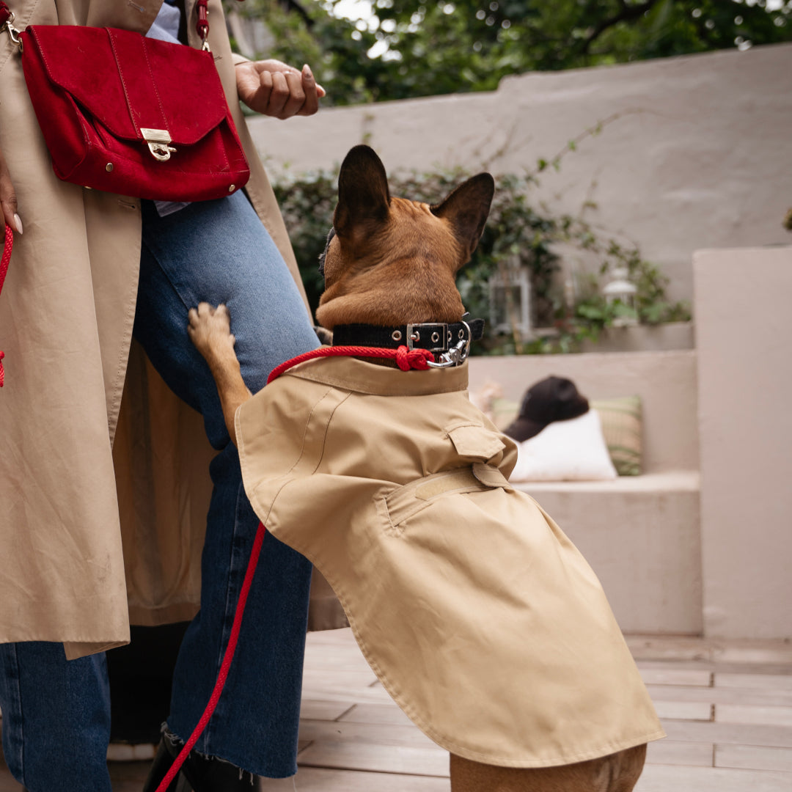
<question>Estimate how far the striped pillow near (622, 432) lies from the black cap near (546, 407) in the physical scene. Report lengths in cm. Round it. Format: JSON</question>
<answer>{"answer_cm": 27}</answer>
<question>At what distance from the camera does the white cushion appear in cm? Round it. Format: JSON</question>
<answer>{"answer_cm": 415}</answer>
<question>am i right that the striped pillow is further from camera than the point at (417, 519)
Format: JSON</question>
<answer>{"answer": true}</answer>
<question>is the point at (493, 506) behind the black cap depth-wise
Format: JSON</question>
<answer>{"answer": false}</answer>
